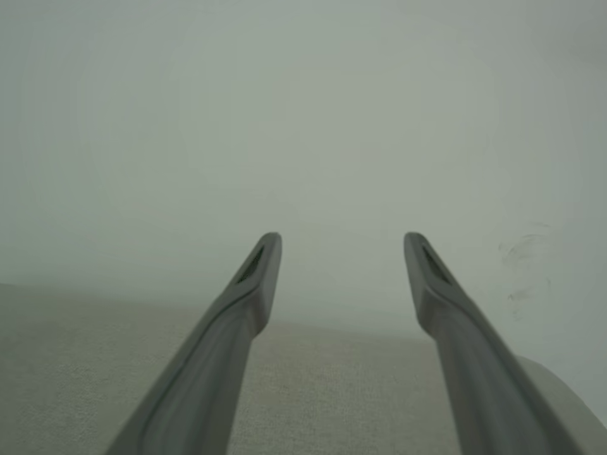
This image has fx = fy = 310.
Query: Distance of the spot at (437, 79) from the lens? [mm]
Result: 501
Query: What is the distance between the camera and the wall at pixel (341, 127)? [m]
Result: 0.550
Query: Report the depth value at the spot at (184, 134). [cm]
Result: 60.9
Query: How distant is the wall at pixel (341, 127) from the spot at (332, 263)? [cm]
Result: 26.0
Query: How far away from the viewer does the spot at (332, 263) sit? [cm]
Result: 61.6
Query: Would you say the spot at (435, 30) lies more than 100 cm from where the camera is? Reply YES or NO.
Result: NO.
